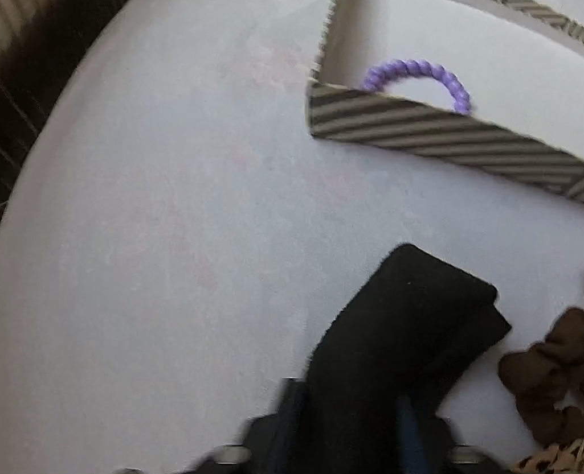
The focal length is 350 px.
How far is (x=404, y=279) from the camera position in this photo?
11.7 centimetres

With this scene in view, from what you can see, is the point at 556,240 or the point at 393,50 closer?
the point at 556,240

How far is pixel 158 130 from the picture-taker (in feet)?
0.591

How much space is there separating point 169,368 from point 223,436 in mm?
34

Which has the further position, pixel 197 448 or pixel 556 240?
pixel 556 240

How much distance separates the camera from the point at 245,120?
0.591 feet

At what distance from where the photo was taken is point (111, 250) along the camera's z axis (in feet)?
0.496

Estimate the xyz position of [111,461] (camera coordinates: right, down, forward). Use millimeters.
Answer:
(-82, 88, 112)

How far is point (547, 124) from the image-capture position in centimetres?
18.7

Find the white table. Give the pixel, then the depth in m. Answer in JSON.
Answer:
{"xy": [151, 259], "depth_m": 0.148}

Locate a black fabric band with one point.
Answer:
(396, 349)

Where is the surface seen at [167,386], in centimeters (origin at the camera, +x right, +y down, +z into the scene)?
(-5.2, 5.7, 12.6)

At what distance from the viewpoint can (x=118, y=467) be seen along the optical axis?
0.111 metres

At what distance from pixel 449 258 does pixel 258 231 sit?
85 mm

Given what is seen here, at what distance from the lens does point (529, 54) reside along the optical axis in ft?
0.739

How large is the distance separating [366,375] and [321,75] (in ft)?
0.488

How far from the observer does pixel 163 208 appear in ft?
0.521

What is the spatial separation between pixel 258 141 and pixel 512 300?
14.5 centimetres

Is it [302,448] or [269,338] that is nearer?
[302,448]
